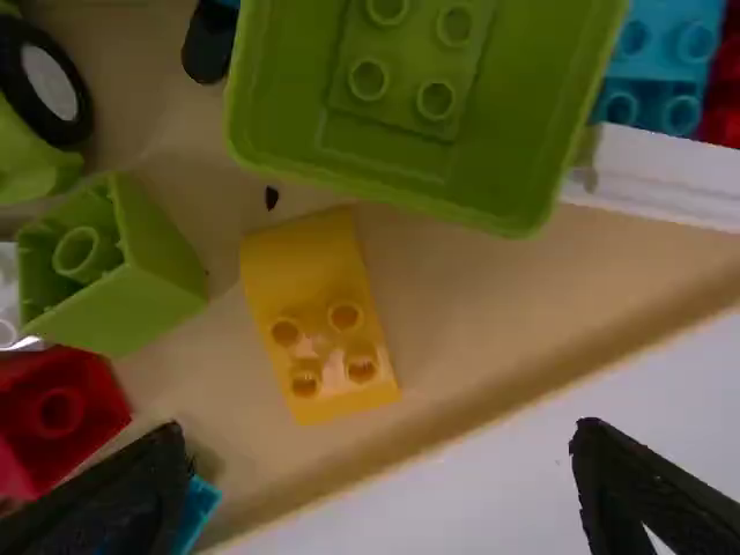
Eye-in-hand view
Query: From the camera's perspective, if the gripper moves sideways to knock the smaller green block at <133, 260> aside, is the gripper side farthest from the smaller green block at <133, 260> its right or left?
Result: Right
Query: If this image were projected onto a thin screen and watched from behind the screen, would the yellow plastic block at <323, 318> appear to the left or right of the smaller green block at <133, 260>?
Result: Left
